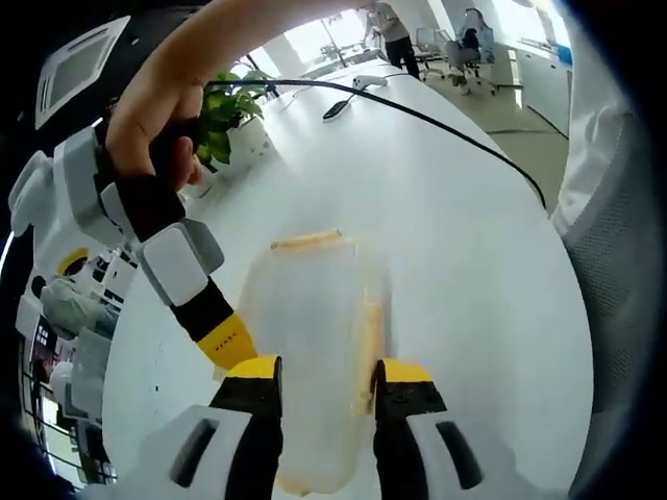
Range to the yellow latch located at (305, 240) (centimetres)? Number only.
27.8
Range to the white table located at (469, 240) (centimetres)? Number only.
18.4
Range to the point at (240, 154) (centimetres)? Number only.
49.1
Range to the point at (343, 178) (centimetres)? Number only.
32.0
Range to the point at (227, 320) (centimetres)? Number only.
10.3
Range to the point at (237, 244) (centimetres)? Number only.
35.1
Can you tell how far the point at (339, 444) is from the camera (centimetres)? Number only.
13.4
